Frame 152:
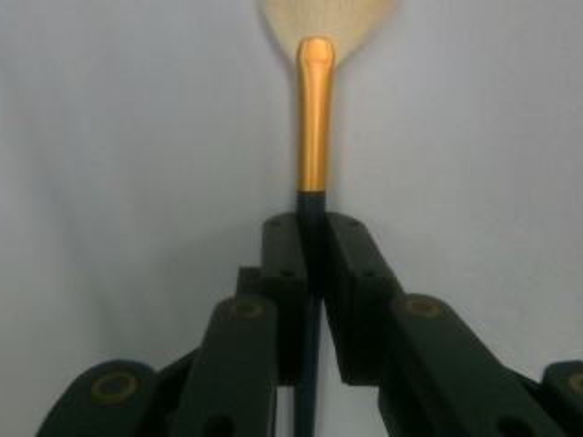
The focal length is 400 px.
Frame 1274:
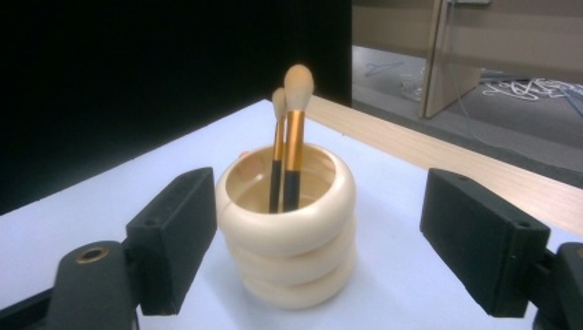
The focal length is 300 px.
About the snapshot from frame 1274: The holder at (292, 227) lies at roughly 174 millimeters from the camera.
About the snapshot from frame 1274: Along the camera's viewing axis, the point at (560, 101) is 1639 millimeters out.
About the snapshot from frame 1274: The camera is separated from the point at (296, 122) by 223 millimeters.
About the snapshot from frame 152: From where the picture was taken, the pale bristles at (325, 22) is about 85 millimeters away.
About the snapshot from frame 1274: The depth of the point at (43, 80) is 371 millimeters.
